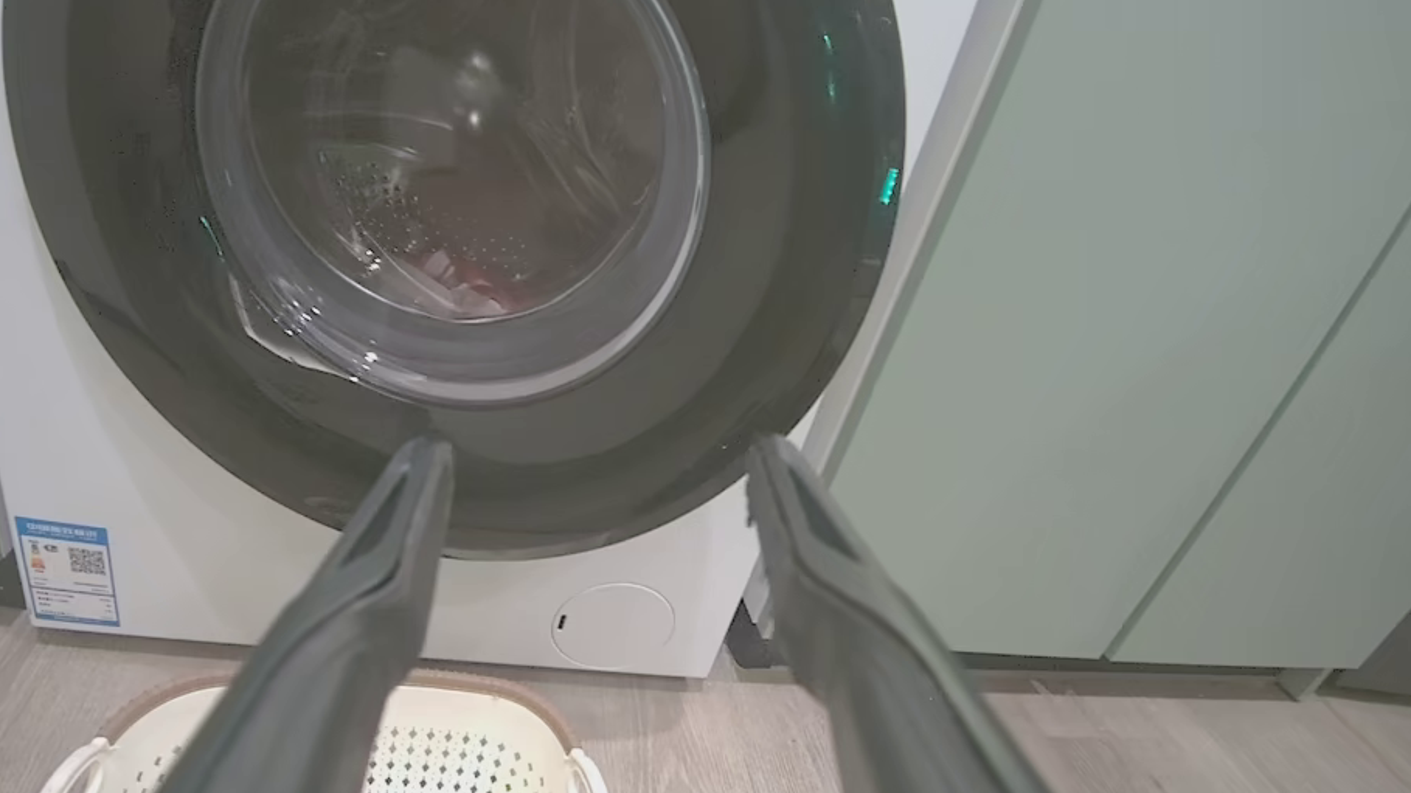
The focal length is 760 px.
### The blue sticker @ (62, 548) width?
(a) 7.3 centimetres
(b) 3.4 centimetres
a

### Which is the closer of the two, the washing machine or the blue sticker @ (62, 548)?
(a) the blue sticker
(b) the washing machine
b

